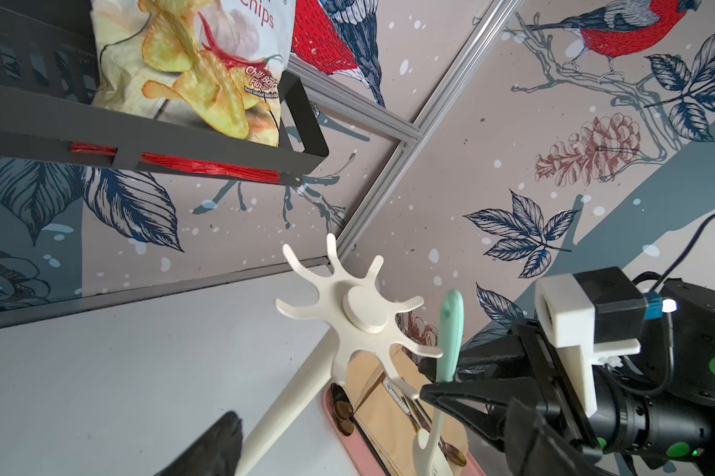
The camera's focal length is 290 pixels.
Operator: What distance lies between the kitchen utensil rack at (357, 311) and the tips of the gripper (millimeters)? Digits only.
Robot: 69
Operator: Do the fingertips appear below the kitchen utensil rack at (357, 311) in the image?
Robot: yes
